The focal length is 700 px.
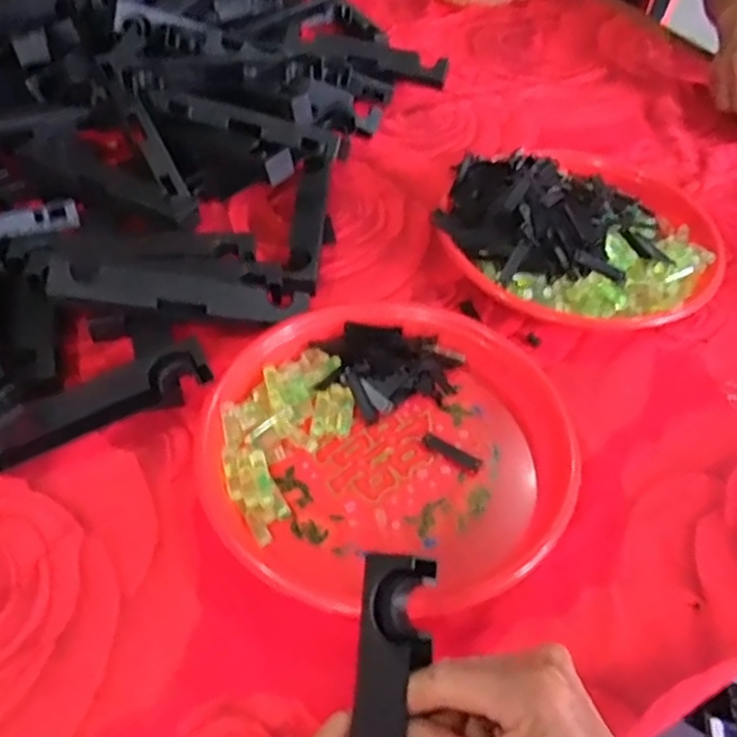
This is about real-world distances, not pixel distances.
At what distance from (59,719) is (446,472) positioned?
0.275m

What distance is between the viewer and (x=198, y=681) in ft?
1.302

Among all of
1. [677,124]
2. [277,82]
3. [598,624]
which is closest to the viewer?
[598,624]

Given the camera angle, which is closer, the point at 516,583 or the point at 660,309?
the point at 516,583

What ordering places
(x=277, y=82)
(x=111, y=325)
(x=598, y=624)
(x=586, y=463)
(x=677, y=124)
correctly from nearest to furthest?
(x=598, y=624)
(x=586, y=463)
(x=111, y=325)
(x=277, y=82)
(x=677, y=124)

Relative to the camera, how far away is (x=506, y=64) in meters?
0.907

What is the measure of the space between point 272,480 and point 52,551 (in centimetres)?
14.7

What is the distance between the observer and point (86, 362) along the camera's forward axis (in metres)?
0.554

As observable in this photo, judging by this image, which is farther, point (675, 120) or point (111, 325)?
point (675, 120)

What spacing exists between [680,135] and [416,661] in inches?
27.53

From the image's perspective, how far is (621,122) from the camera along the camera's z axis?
31.83 inches

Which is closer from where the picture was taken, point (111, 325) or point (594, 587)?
point (594, 587)

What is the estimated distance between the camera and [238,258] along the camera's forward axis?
0.575 metres

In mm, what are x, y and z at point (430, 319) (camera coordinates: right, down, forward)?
(50, -39, 558)

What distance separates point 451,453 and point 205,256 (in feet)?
0.845

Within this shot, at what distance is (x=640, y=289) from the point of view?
57.9 cm

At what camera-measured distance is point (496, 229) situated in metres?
0.621

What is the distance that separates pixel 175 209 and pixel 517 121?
0.413 meters

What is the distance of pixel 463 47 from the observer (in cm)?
91.4

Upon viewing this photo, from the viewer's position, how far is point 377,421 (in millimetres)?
512

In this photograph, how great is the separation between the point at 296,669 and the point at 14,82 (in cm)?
66.1

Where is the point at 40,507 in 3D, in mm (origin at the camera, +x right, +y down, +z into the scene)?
(-220, 93, 467)

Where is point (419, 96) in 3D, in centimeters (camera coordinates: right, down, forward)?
(6.0, -32.2, 82.3)
